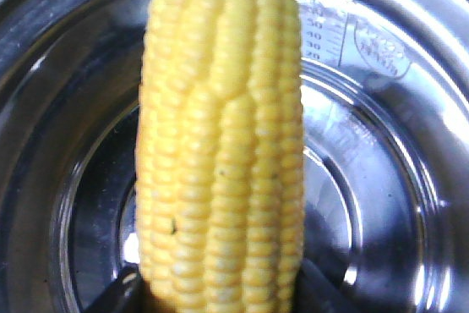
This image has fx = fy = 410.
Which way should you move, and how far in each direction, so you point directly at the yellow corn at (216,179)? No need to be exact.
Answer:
0 cm to the left and 4 cm up.
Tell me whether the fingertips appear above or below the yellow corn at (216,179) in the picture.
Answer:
Below.
